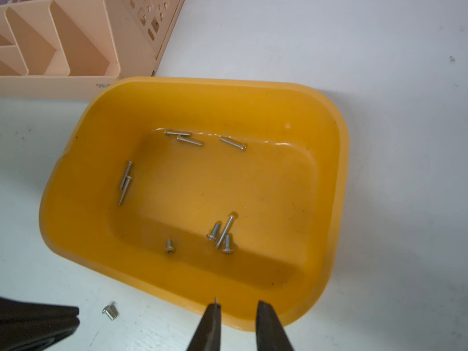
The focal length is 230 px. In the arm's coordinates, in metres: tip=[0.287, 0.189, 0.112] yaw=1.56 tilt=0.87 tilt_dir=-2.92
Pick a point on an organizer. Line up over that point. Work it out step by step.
Organizer: at (50, 46)
Where the gripper would land: (265, 299)
Error right in the image ≈ -0.291 m
Error up in the image ≈ 0.306 m
Image right, in the arm's axes = (cos(yaw), sin(yaw)) = (cos(1.56), sin(1.56)) = (0.011, 1.000)
Image up, in the arm's axes = (-sin(yaw), cos(yaw)) = (-1.000, 0.011)
Move = error right * image right + error up * image up = -0.291 * (0.011, 1.000) + 0.306 * (-1.000, 0.011) = (-0.309, -0.288) m
Goal = tip + move = (0.287, 0.189) + (-0.309, -0.288) = (-0.022, -0.099) m
Distance to move = sqrt((-0.309)^2 + (-0.288)^2) = 0.422 m
Lined up before moving (within 0.02 m)? 0.422 >= 0.02, so no
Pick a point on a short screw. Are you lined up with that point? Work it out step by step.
Short screw: at (210, 236)
Where the gripper would land: (265, 299)
Error right in the image ≈ -0.047 m
Error up in the image ≈ 0.050 m
Image right, in the arm's axes = (cos(yaw), sin(yaw)) = (cos(1.56), sin(1.56)) = (0.011, 1.000)
Image up, in the arm's axes = (-sin(yaw), cos(yaw)) = (-1.000, 0.011)
Move = error right * image right + error up * image up = -0.047 * (0.011, 1.000) + 0.050 * (-1.000, 0.011) = (-0.051, -0.046) m
Goal = tip + move = (0.287, 0.189) + (-0.051, -0.046) = (0.236, 0.143) m
Distance to move = sqrt((-0.051)^2 + (-0.046)^2) = 0.069 m
Lined up (within 0.02 m)? 0.069 >= 0.02, so no
